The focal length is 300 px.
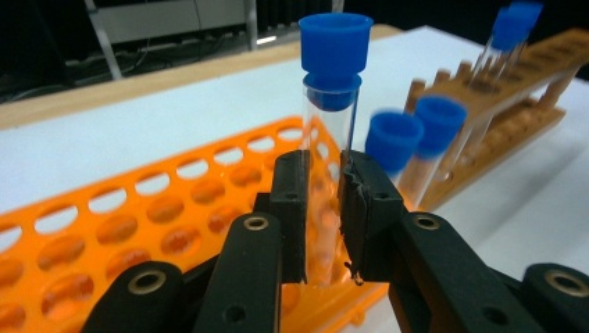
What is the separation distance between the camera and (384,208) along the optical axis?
70mm

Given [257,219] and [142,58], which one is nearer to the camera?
[257,219]

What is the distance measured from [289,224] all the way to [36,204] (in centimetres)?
14.6

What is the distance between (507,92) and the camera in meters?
0.179

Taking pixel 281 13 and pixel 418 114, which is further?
pixel 281 13

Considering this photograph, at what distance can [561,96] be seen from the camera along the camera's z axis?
362 mm

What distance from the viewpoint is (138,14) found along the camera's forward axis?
1390 mm

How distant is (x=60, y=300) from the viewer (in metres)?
0.117

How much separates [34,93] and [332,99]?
1.966 metres

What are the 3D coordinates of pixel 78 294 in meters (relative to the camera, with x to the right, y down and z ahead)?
(-0.086, 0.051, 0.119)

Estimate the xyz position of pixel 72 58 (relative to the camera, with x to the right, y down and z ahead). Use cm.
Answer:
(-129.9, -63.6, 175.1)

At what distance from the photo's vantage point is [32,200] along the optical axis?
0.697 ft

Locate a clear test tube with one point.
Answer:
[331, 104]

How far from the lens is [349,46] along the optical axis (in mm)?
60

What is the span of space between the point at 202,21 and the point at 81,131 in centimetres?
150.4

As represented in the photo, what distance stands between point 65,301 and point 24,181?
163 millimetres

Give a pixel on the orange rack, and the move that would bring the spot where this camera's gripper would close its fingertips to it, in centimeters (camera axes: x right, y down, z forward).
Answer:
(104, 229), offset (-10.0, 2.2, 2.8)

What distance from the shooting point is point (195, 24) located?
155.1 centimetres

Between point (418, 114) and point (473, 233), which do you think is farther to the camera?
point (473, 233)
